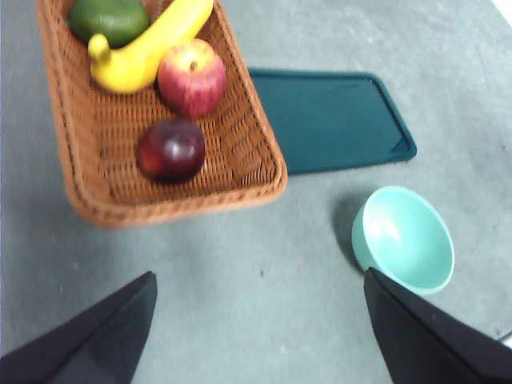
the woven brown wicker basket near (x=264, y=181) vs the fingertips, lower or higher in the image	higher
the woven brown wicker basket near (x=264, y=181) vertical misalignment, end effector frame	down 5 centimetres
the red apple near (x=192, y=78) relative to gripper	left 7 centimetres, up 5 centimetres and forward 27 centimetres
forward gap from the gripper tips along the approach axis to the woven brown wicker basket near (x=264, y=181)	24 centimetres
